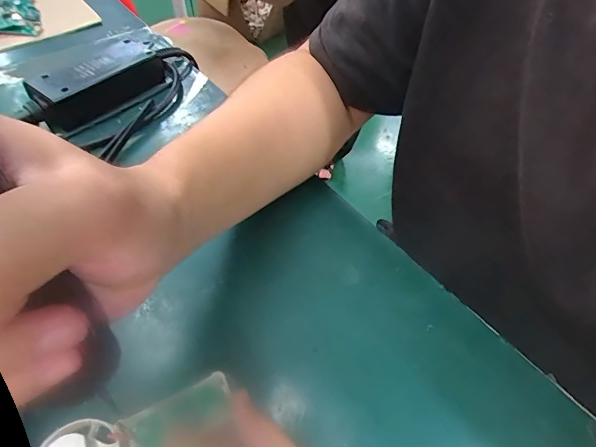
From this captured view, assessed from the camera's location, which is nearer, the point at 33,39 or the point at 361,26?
the point at 361,26

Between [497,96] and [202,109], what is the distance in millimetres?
260

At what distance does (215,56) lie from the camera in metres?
1.01

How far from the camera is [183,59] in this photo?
0.43 meters

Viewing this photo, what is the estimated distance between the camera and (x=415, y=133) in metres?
0.29

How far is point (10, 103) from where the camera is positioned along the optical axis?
0.43 m

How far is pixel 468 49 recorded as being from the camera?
0.23m

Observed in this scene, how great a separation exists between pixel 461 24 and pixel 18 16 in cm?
51.4

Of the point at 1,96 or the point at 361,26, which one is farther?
the point at 1,96

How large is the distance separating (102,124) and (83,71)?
51 millimetres

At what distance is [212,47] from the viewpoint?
99.5 centimetres

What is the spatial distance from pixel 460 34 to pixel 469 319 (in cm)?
17.6

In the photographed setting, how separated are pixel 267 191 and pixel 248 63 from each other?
0.94 metres

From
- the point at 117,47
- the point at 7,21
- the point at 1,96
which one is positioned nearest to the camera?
the point at 117,47

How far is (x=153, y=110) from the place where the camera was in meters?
0.36

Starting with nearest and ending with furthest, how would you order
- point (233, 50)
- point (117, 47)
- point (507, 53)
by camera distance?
1. point (507, 53)
2. point (117, 47)
3. point (233, 50)

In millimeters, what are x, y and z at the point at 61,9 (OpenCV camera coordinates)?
(-399, -362, 649)

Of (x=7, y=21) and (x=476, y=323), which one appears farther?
(x=7, y=21)

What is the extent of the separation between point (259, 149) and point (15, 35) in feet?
1.38

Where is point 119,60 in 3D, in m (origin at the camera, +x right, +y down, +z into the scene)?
(-0.172, -0.157, 0.372)

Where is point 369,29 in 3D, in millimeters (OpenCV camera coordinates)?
(48, -132, 261)

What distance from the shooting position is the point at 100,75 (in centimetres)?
36.0

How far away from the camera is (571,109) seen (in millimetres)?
199
